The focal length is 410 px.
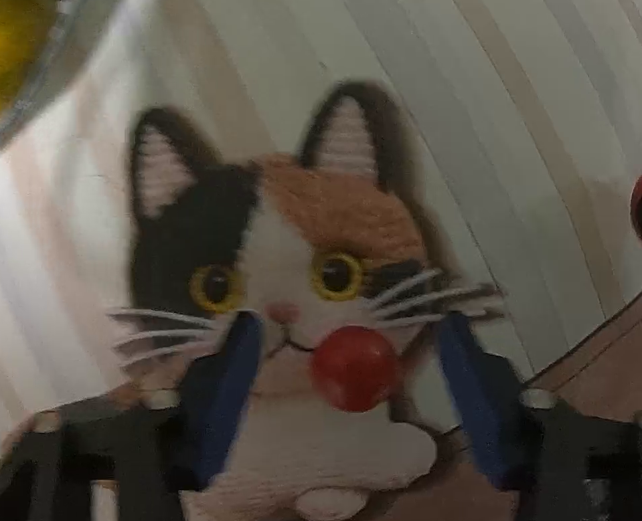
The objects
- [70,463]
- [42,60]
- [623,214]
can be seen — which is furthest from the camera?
[623,214]

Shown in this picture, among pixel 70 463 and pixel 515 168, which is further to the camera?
pixel 515 168

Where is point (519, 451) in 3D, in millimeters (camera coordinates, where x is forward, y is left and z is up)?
(70, -39, -40)

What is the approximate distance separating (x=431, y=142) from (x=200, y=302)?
99mm

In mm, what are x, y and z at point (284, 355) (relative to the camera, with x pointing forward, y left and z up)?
(143, 13, -34)

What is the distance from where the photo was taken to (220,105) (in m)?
0.133

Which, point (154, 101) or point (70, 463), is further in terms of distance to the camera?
point (154, 101)

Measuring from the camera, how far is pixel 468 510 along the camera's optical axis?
154mm

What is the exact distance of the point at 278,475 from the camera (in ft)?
0.488

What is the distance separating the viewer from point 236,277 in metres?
0.140

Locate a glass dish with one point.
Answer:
(29, 92)

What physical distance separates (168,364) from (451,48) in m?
0.159

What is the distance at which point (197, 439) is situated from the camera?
0.248ft

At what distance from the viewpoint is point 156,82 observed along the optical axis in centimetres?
13.2

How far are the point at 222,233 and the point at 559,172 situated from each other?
12.9 centimetres

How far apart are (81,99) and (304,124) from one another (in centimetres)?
9.0

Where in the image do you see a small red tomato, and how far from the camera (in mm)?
[354,372], 137 mm

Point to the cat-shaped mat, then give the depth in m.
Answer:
[237, 211], 0.137 m

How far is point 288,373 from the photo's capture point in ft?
0.472

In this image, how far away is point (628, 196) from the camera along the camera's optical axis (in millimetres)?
141
